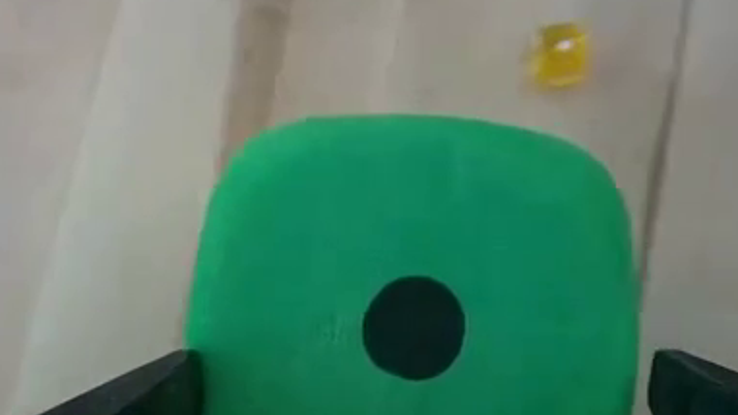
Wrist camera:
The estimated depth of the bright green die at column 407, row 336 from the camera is 103 mm.
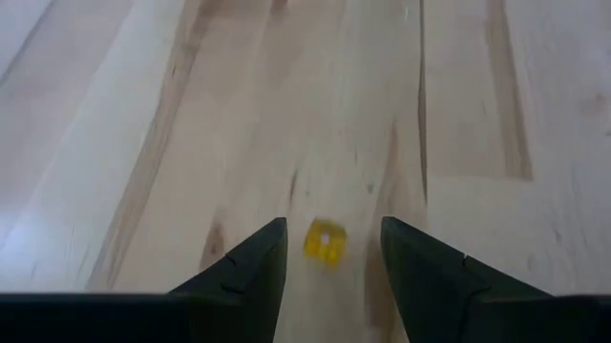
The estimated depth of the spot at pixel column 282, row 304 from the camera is 114 mm.
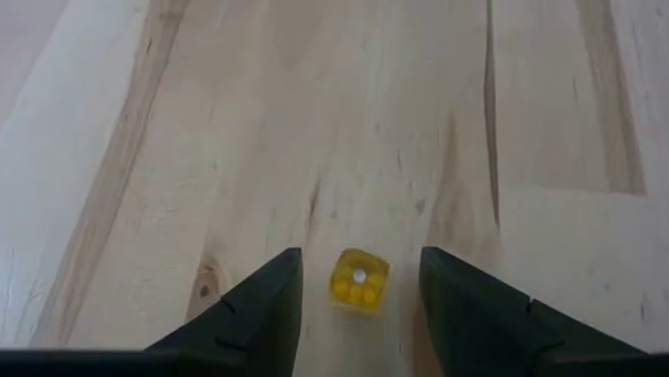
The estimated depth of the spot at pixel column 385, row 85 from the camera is 148 mm.
